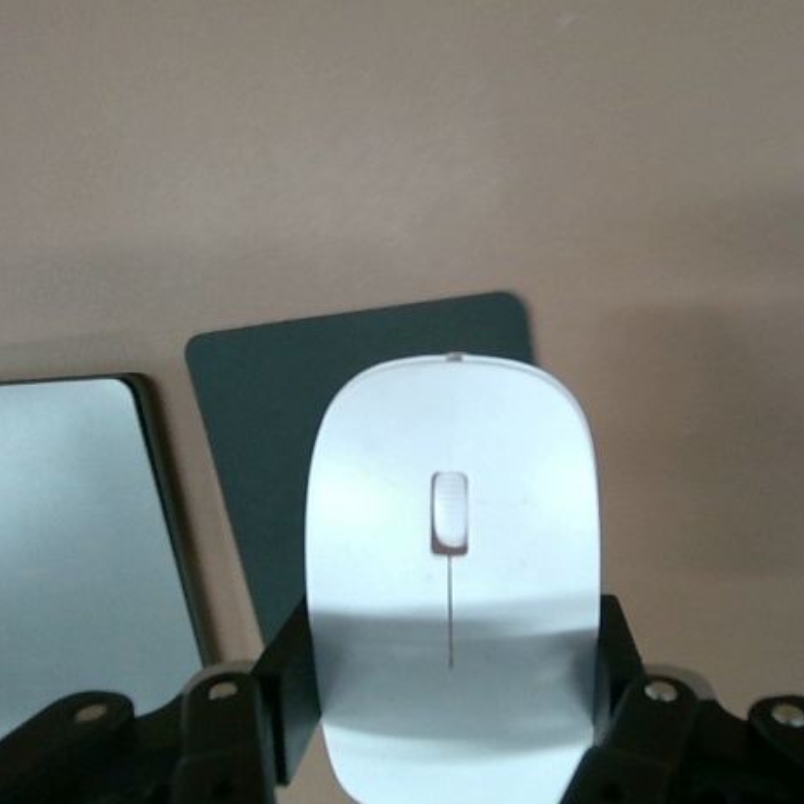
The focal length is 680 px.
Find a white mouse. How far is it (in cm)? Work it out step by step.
Position in the image: (455, 515)
Opposite edges: (307, 578), (599, 578)
Size in the image = 599 - 307 = 292 px
Actual size ≈ 5.9 cm
Depth = focal length · actual size / size in the image = 680 · 5.9 / 292 = 13.7 cm
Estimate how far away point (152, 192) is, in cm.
29.0
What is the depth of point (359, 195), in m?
0.275
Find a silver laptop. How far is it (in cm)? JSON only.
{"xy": [61, 585], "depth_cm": 34.7}
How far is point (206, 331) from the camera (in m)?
0.303
